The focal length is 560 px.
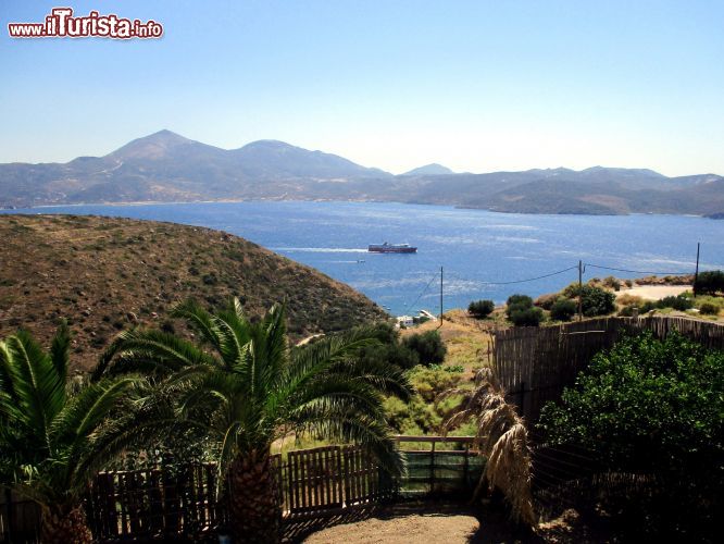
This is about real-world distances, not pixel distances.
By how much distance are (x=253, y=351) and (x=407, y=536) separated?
3360 millimetres

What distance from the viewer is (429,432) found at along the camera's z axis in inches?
469

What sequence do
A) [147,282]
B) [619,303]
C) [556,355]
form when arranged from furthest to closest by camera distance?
1. [147,282]
2. [619,303]
3. [556,355]

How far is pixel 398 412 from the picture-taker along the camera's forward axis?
41.9 ft

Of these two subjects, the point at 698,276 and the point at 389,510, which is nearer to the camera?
the point at 389,510

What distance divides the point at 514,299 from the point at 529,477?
3027 cm

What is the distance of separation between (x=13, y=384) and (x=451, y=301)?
74086mm

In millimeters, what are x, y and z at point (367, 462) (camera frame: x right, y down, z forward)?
(93, 2956, 8727)

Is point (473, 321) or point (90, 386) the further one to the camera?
point (473, 321)

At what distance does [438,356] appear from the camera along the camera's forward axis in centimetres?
2091

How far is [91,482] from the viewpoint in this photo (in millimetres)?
7719

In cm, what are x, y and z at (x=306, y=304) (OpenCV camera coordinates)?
(-480, 275, 4834)

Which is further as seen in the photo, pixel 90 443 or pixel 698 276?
pixel 698 276

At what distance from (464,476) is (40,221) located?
45.4 metres

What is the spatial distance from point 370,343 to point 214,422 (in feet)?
7.77

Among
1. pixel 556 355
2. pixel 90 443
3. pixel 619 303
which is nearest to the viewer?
pixel 90 443

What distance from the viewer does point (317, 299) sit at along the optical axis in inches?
1962

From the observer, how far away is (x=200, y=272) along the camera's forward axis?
44500 mm

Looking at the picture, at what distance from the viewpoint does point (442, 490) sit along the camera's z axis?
8.91 metres

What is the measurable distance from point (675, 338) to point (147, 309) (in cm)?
3271

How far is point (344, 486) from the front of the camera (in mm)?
8680

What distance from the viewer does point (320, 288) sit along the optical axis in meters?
52.4

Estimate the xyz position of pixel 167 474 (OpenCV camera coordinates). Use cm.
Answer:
(-275, 287, 798)
